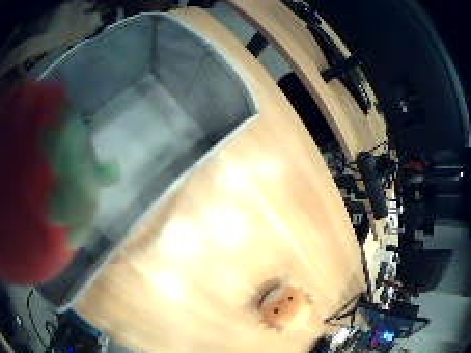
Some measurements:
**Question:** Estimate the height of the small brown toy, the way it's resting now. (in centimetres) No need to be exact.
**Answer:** roughly 12 centimeters

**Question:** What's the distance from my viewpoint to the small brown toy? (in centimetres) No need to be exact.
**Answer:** roughly 28 centimeters

